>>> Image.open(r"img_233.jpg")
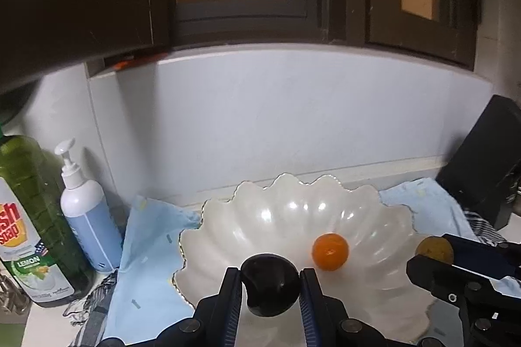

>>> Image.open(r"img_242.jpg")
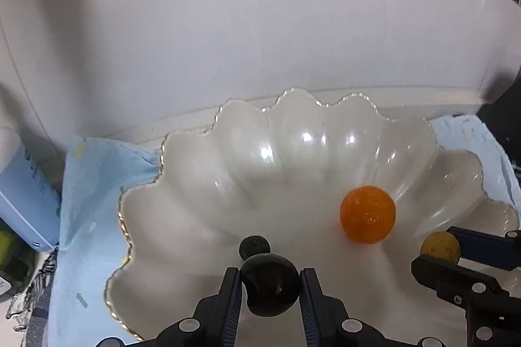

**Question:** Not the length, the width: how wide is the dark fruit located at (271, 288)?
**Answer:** I'd put it at 2.4cm.

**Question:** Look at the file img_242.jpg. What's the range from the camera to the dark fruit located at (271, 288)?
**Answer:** Close to 10.9cm.

